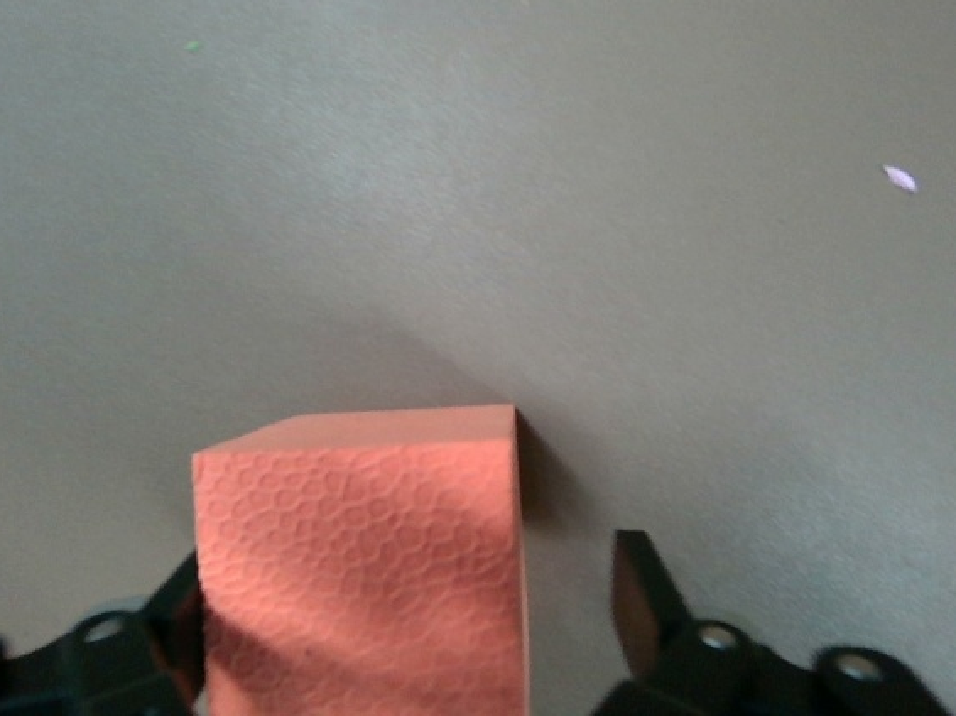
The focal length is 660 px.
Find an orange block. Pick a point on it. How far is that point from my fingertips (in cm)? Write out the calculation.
Where the fingertips would meet: at (432, 565), depth ≈ 16.4 cm
Orange block: at (360, 559), depth ≈ 11.8 cm
Forward = object depth − fingertip depth = 11.8 − 16.4 = -4.6 cm
Right of the fingertips ≈ -1.0 cm
Down from the fingertips ≈ -1.9 cm
Distance = √(forward² + right² + down²) = √((-4.6)² + (-1.0)² + (-1.9)²) = 5.1 cm
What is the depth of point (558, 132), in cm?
17.7
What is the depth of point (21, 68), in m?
0.188
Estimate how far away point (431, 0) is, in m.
0.180
